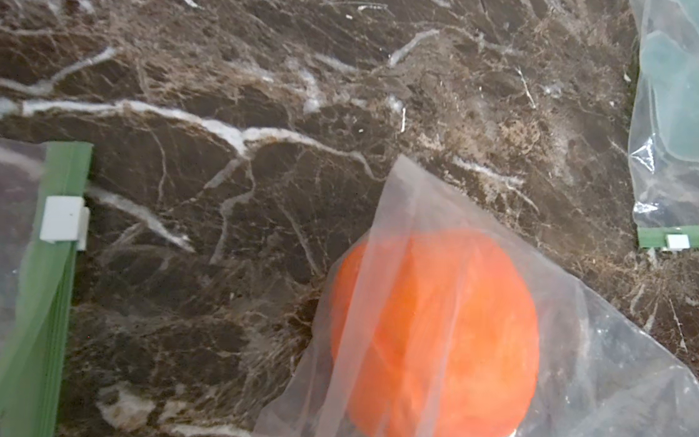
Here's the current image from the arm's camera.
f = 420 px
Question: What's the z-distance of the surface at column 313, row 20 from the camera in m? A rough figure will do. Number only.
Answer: 0.21

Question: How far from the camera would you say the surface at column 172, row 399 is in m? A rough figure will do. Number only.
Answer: 0.15

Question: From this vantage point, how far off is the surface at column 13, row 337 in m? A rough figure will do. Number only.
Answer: 0.14

